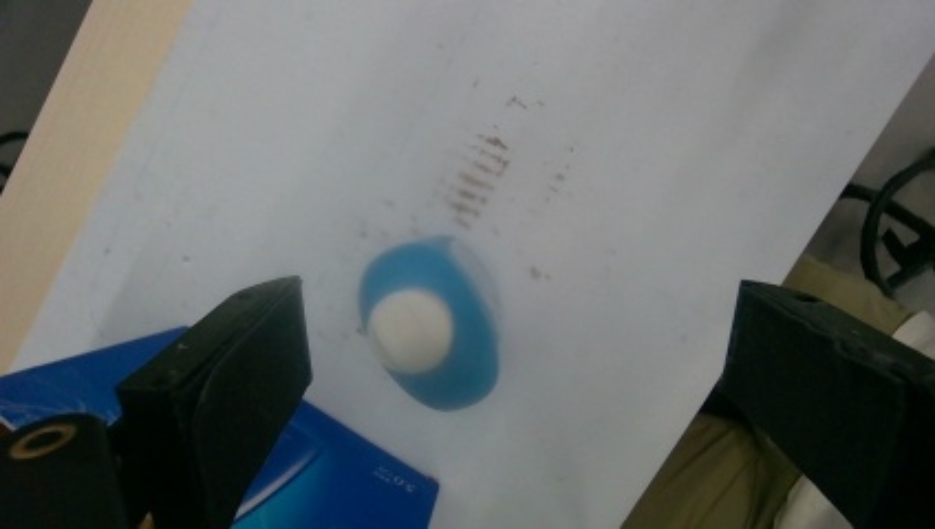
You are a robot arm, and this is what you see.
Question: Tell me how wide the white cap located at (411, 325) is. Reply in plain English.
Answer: Around 3.2cm across.

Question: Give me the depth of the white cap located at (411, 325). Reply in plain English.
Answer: The camera is 18.1cm from the white cap located at (411, 325).

